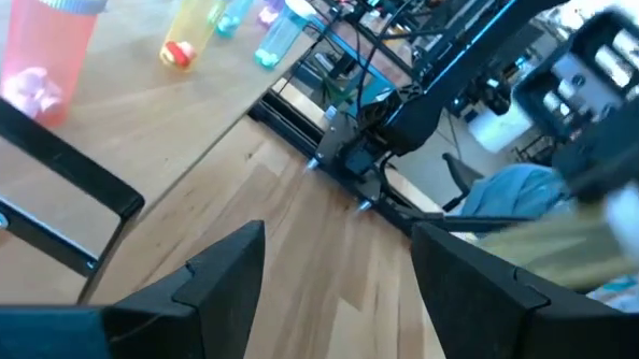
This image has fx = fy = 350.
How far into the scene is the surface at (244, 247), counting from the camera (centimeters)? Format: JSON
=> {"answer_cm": 8.3}
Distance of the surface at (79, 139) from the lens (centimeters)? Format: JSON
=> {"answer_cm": 14.7}
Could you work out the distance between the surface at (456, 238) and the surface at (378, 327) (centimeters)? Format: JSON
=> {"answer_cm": 34.9}
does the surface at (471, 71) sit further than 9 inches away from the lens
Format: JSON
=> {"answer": true}
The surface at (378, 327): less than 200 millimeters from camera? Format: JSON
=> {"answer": false}
